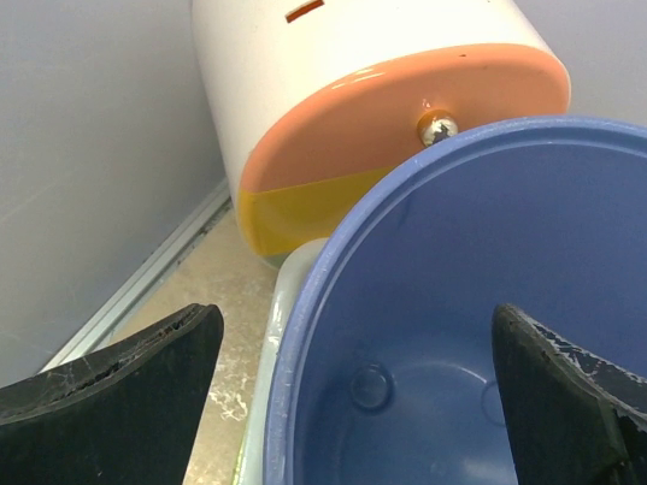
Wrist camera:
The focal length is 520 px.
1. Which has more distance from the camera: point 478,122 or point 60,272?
Farther: point 60,272
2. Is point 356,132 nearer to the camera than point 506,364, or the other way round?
Point 506,364 sits closer.
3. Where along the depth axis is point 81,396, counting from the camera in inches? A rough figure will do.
3 inches.
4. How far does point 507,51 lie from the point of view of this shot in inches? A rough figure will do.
10 inches from the camera.
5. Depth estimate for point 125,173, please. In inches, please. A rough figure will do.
About 16 inches from the camera.
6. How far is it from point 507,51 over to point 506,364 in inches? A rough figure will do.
Somewhere around 8 inches.
